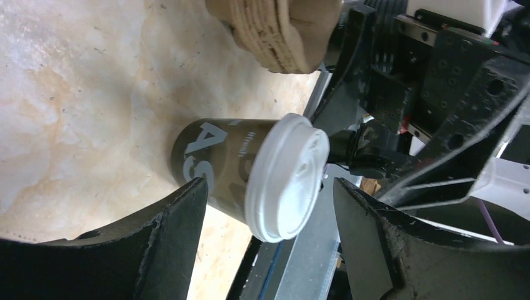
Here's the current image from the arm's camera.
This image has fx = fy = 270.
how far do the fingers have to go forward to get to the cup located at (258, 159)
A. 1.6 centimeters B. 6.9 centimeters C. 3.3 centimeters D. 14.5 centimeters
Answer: A. 1.6 centimeters
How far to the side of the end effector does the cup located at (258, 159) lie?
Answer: Left 0.6 centimeters.
